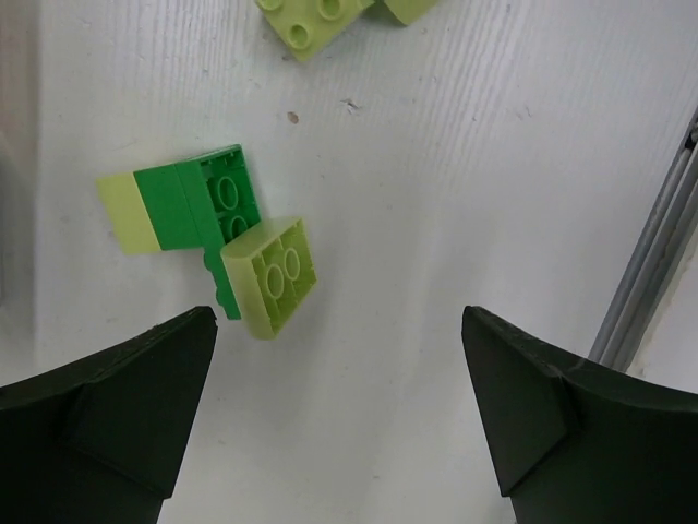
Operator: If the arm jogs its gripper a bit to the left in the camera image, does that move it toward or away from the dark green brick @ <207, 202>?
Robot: Toward
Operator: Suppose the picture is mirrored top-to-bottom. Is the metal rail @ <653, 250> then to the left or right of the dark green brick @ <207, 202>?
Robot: Right
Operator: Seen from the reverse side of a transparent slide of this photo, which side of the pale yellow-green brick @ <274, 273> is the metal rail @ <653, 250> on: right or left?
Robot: Left
